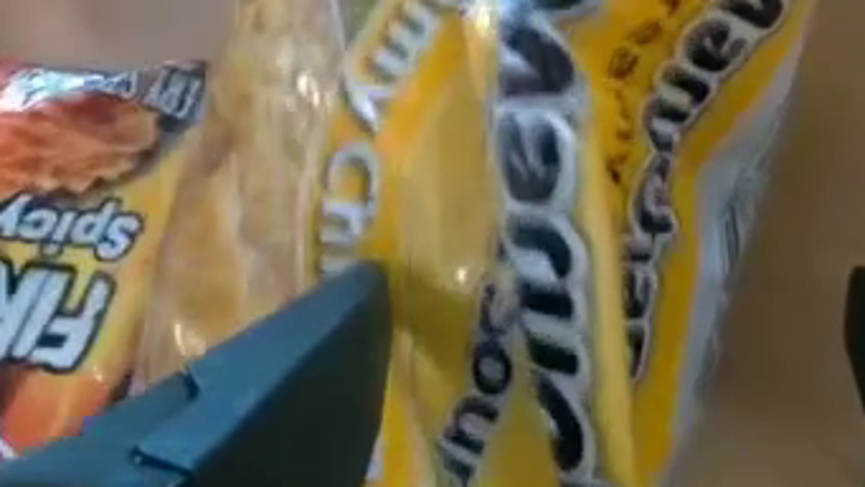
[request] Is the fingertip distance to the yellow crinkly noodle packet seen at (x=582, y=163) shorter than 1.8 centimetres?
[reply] No
